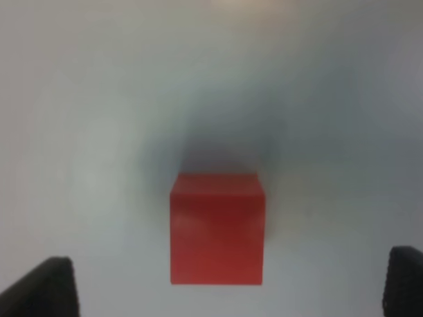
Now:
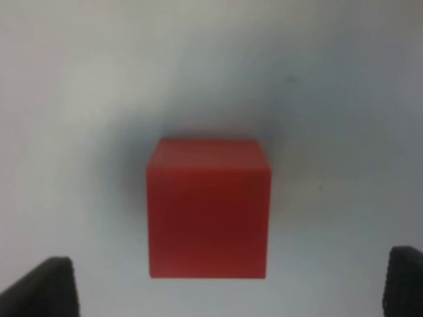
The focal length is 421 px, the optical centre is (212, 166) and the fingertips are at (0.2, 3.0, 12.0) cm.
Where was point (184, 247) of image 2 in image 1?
[198, 258]
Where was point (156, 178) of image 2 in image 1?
[177, 202]
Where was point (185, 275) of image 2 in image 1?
[198, 281]
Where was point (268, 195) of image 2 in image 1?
[264, 214]
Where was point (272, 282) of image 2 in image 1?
[269, 288]
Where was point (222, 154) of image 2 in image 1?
[228, 185]
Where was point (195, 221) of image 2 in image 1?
[207, 236]
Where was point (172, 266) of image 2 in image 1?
[188, 274]
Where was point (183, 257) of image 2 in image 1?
[197, 267]
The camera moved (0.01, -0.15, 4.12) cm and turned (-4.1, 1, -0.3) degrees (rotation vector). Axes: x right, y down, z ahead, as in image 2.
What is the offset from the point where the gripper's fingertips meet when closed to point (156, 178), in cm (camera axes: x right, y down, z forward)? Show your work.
Match in image 1: (177, 202)
Lens distortion: small, but there's too little parallax to triangulate reliably
Depth ≈ 13.0 cm
Right of the camera = (x - centre x) × depth / focal length = (156 - 212) × 13.0 / 421 = -1.7 cm
Down from the camera = (y - centre y) × depth / focal length = (178 - 166) × 13.0 / 421 = 0.4 cm
Offset = (right, down, depth) - fingertips = (-1.7, 0.4, 13.0) - (0.2, 3.0, 12.0) = (-1.9, -2.6, 1.0) cm
Between the fingers? no
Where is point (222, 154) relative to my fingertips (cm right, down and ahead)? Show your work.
Match in image 1: (228, 185)
Lens distortion: small
Without the rotation = (228, 185) rotated by (4.1, -1, 0.3) degrees = (221, 155)
Shift in x = 221 - 222 = -1 px, too small to triangulate
Depth ≈ 14.8 cm
Right of the camera = (x - centre x) × depth / focal length = (222 - 212) × 14.8 / 421 = 0.4 cm
Down from the camera = (y - centre y) × depth / focal length = (154 - 166) × 14.8 / 421 = -0.4 cm
Offset = (right, down, depth) - fingertips = (0.4, -0.4, 14.8) - (0.2, 3.0, 12.0) = (0.2, -3.4, 2.8) cm
Between the fingers? no
